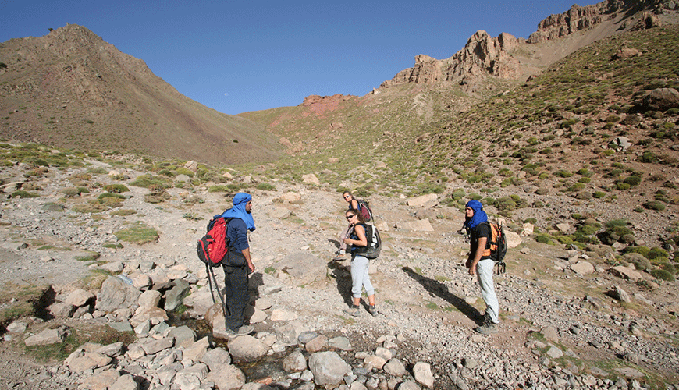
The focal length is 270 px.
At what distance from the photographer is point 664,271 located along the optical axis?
27.1 feet

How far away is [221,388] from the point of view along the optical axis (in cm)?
388

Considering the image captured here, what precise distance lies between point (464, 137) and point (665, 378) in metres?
31.8

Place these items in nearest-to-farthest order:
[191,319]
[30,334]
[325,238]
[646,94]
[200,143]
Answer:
1. [30,334]
2. [191,319]
3. [325,238]
4. [646,94]
5. [200,143]

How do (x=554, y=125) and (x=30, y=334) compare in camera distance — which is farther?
(x=554, y=125)

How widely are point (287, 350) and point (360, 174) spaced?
26735 millimetres

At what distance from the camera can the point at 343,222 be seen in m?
13.7

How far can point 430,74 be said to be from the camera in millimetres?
70875

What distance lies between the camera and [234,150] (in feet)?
178

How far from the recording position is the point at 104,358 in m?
3.97

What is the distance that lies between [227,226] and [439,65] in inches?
3249

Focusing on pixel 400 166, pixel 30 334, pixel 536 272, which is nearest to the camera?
pixel 30 334

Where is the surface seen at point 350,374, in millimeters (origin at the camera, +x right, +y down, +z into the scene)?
(177, 2808, 4230)

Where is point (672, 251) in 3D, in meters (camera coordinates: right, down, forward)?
(12.56, 2.13, 10.18)

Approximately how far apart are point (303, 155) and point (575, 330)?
170ft

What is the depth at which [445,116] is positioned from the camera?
5331 cm

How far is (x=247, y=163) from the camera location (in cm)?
4778

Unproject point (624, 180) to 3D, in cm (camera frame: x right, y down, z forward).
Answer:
(1633, -83, 1545)

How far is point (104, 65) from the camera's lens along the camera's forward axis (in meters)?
53.5

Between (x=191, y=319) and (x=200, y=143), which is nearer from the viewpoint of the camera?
(x=191, y=319)

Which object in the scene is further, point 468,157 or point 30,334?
point 468,157

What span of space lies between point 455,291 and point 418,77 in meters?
75.3

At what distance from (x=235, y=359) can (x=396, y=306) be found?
3613 mm
